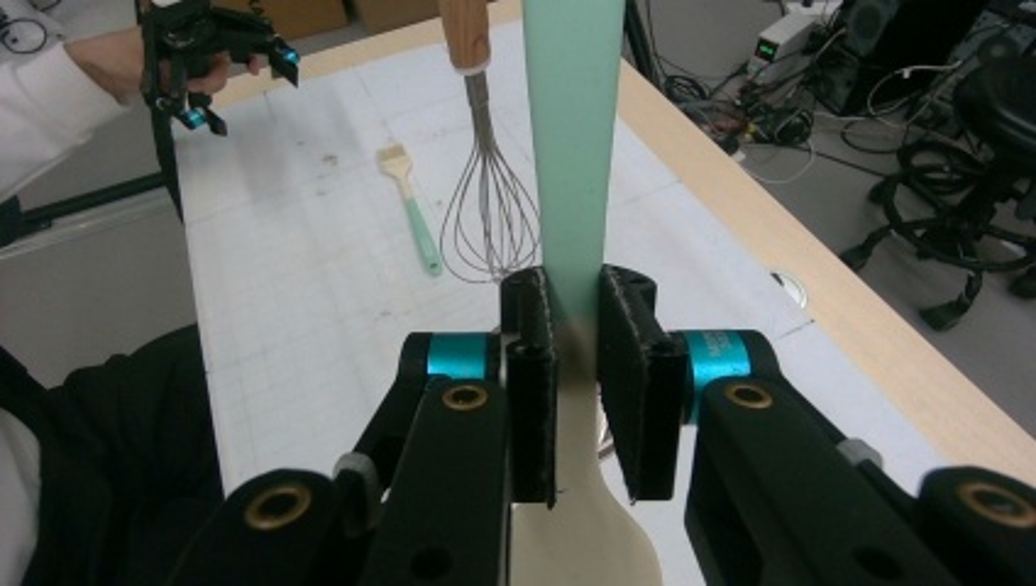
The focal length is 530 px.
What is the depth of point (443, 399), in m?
0.070
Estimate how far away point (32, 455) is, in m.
0.513
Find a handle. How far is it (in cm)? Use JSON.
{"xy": [470, 62], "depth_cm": 23.4}
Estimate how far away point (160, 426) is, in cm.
58.4
